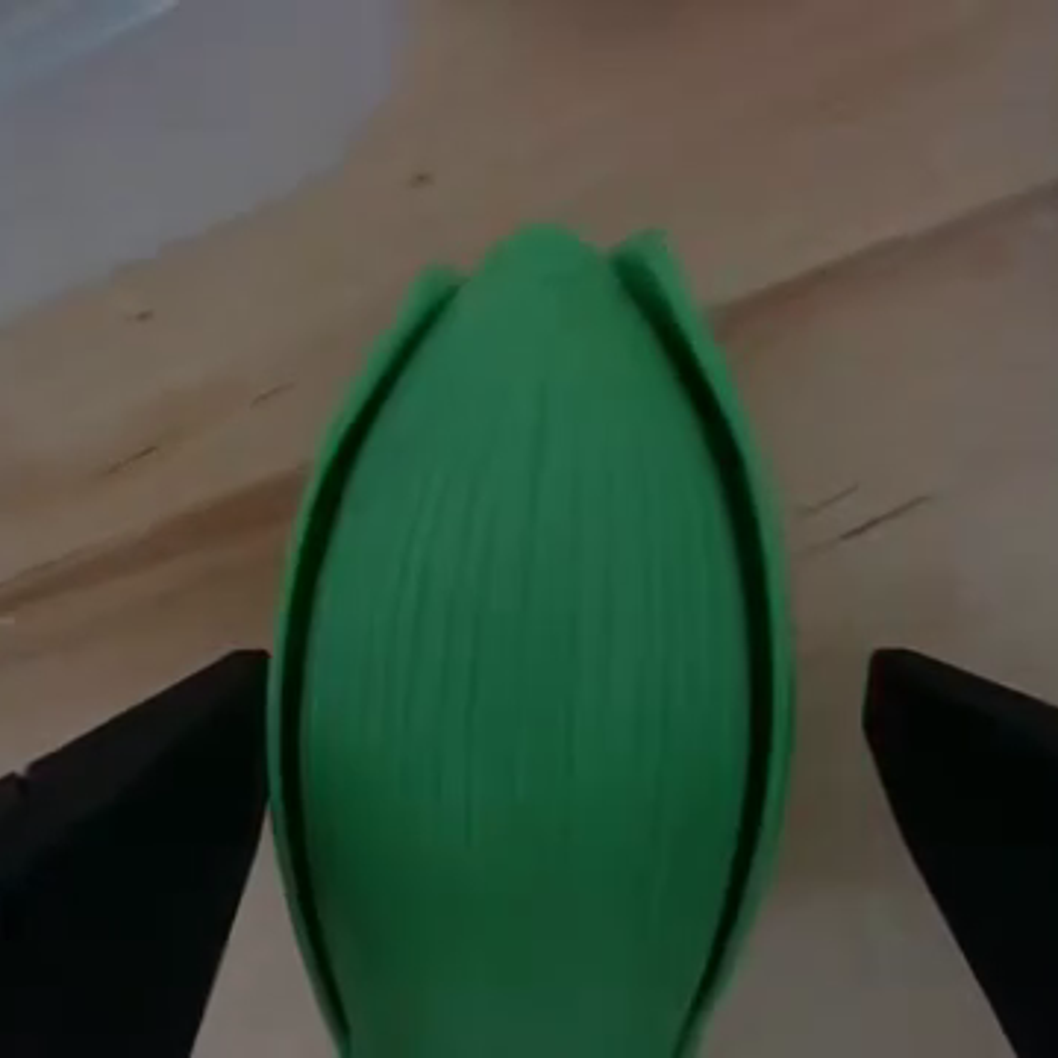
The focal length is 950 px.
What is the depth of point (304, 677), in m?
0.097
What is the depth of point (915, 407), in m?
0.119
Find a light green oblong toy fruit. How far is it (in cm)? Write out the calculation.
Location: (533, 680)
Edges: (280, 642), (789, 642)
Span in pixels = 789 − 280 = 509 px
Actual span ≈ 5.2 cm
Distance = focal length × actual span / span in pixels = 950 × 5.2 / 509 = 9.7 cm
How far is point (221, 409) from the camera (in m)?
0.131
